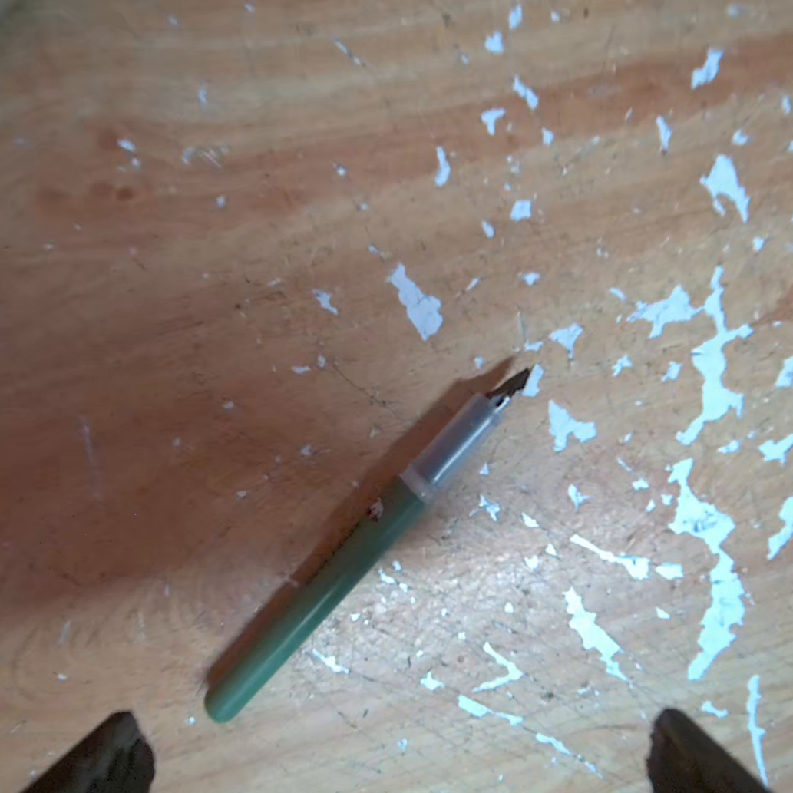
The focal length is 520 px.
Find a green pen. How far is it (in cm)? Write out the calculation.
Position in the image: (397, 510)
Opposite edges: (212, 718), (516, 374)
Size in pixels = √((516 − 212)² + (718 − 374)²) = 459 px
Real size ≈ 12.0 cm
Distance from the camera = focal length × real size ÷ size in pixels = 520 × 12.0 ÷ 459 = 13.6 cm
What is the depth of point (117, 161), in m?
0.123
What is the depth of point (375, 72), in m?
0.129
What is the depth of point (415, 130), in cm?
13.3
